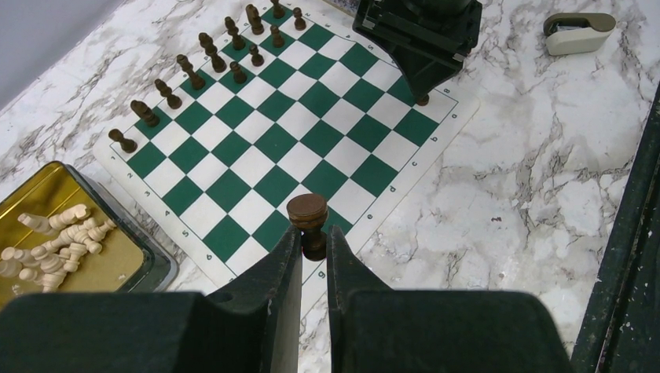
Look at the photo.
lens-to-pixel (533, 36) distance: 0.410 m
Euclidean pixel (303, 188)–pixel (533, 36): 0.336 m
lens-to-pixel (153, 284) distance: 0.311 m
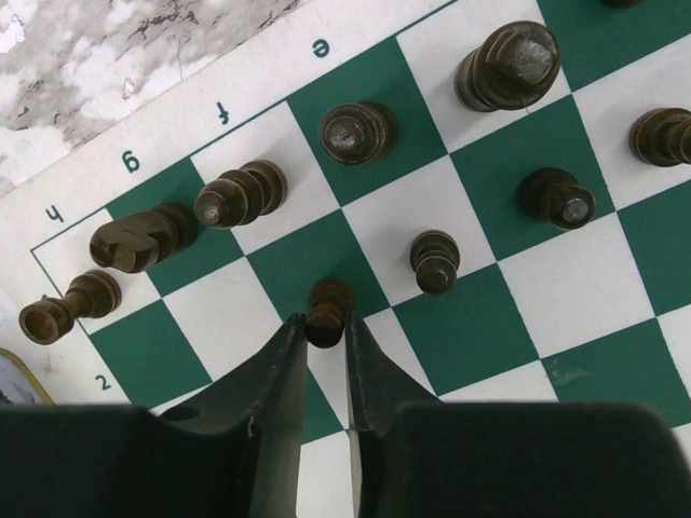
lens-to-pixel (663, 235) distance: 0.136 m
Euclidean pixel (663, 235)–pixel (533, 35): 0.088 m
lens-to-pixel (203, 233) distance: 0.159 m
